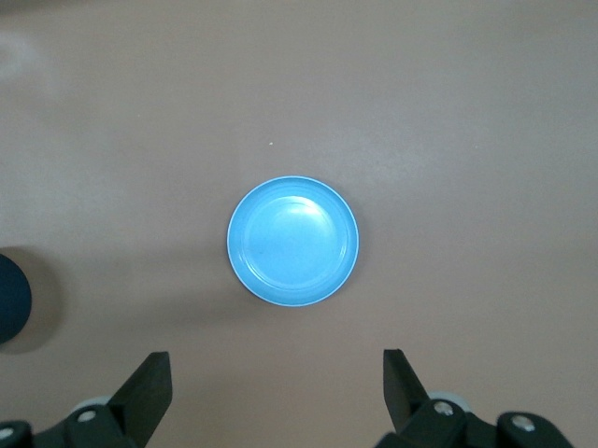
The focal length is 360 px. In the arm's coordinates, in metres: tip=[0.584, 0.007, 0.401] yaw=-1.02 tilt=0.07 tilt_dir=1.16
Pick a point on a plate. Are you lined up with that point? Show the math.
Plate: pixel (293, 235)
Where the gripper would land: (302, 248)
Error right in the picture ~ -0.012 m
Error up in the picture ~ 0.020 m
Picture right, in the arm's axes = (cos(yaw), sin(yaw)) = (cos(-1.02), sin(-1.02)) = (0.523, -0.852)
Picture up, in the arm's axes = (-sin(yaw), cos(yaw)) = (0.852, 0.523)
Move = error right * picture right + error up * picture up = -0.012 * (0.523, -0.852) + 0.020 * (0.852, 0.523) = (0.011, 0.021) m
Target = tip + move = (0.584, 0.007) + (0.011, 0.021) = (0.595, 0.028) m
Distance to move = sqrt(0.011**2 + 0.021**2) = 0.024 m
Lined up (within 0.02 m)? 0.024 >= 0.02, so no
